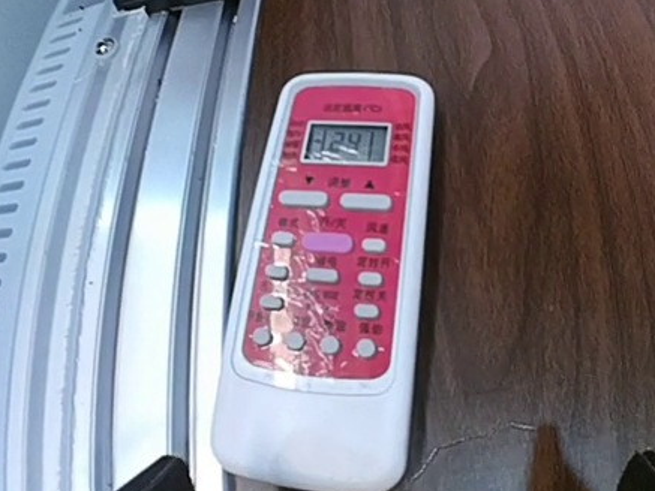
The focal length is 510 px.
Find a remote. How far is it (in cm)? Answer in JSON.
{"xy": [314, 403], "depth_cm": 12.6}
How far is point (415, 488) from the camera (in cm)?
12.9
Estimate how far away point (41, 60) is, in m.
0.21
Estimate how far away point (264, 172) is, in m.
0.16
